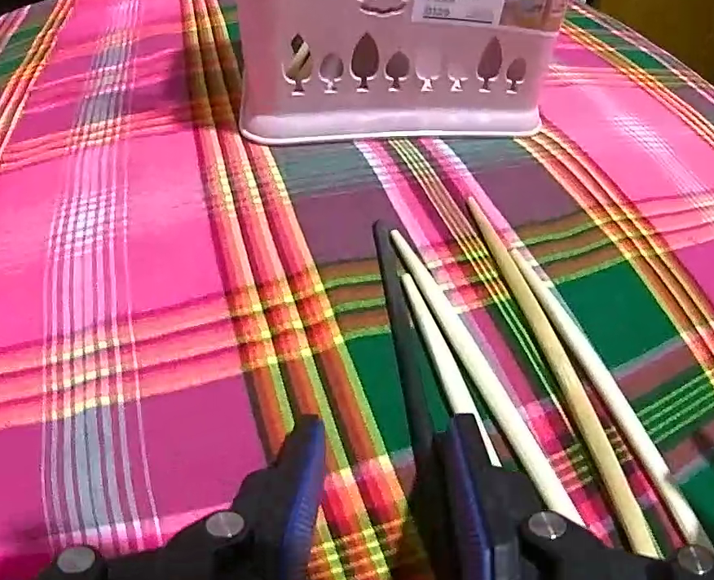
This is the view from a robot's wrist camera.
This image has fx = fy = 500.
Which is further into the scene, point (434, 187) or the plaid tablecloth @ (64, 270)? Point (434, 187), by depth.
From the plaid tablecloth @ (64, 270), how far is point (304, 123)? About 11.5cm, straight-line.
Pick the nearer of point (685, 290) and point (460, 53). It looks like point (685, 290) is nearer.
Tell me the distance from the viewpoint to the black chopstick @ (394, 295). Maybe 15.7cm.
